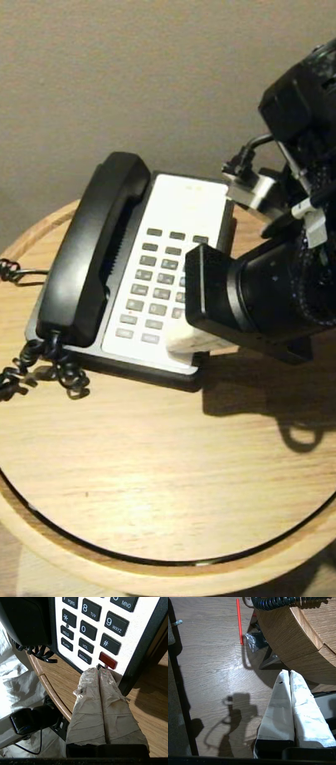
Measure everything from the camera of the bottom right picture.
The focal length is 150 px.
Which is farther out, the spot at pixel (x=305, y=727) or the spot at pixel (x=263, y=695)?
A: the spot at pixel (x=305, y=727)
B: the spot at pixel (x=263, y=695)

B

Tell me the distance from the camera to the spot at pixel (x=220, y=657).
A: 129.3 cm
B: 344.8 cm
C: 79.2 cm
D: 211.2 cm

C

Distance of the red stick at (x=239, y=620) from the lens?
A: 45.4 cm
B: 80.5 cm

B

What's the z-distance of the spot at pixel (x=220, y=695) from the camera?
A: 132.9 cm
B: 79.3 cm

B

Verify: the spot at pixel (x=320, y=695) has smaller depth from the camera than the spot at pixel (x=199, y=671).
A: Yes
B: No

A

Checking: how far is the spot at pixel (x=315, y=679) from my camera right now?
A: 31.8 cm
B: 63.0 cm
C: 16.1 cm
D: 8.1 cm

A

